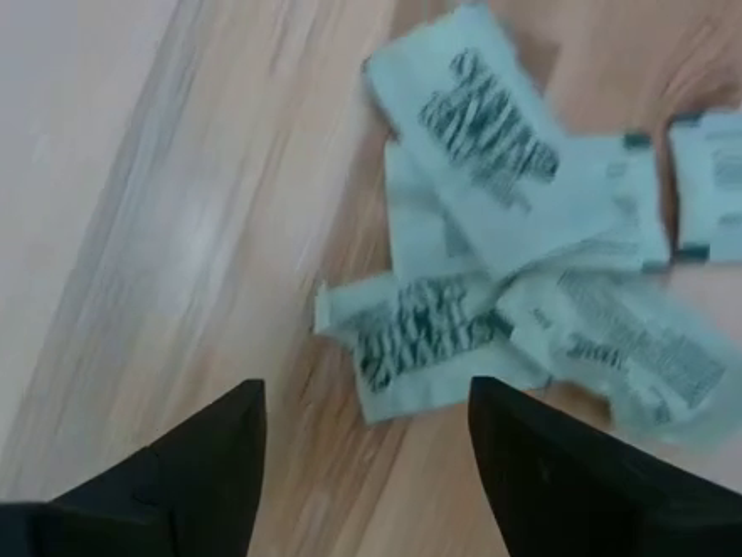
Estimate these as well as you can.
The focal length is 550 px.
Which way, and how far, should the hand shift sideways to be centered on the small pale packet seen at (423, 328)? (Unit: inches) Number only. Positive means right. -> 0.4
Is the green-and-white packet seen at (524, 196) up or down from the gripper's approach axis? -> up
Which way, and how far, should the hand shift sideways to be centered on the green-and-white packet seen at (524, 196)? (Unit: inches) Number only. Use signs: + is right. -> 1.3
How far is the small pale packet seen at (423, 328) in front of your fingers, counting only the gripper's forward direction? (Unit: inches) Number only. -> 0.5
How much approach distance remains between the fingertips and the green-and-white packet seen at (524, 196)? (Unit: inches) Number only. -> 0.8
